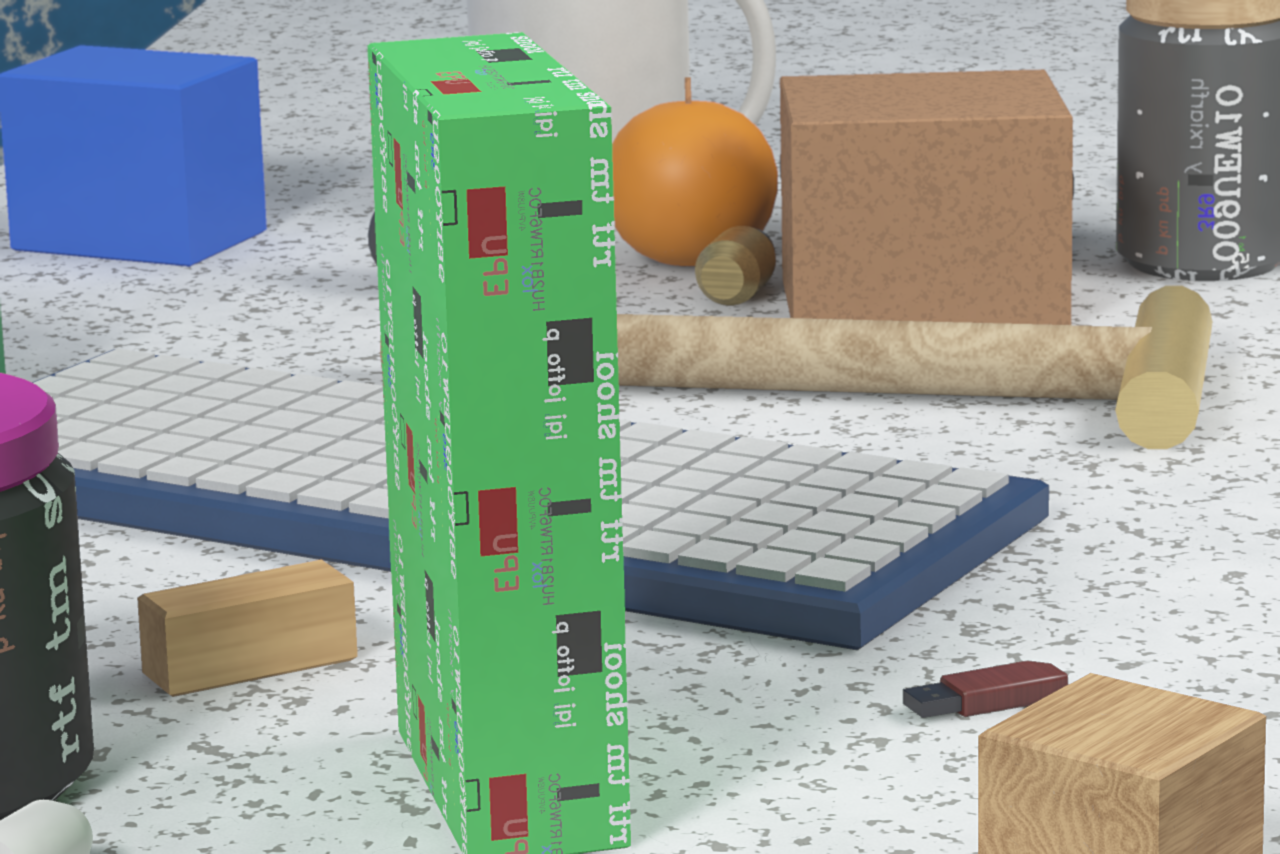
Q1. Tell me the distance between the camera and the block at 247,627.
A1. 1054 mm

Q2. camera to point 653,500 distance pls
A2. 1152 mm

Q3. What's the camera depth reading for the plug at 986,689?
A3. 1020 mm

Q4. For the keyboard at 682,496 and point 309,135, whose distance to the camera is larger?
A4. point 309,135

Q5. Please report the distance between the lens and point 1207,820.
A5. 873 mm

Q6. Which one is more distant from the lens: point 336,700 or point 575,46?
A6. point 575,46

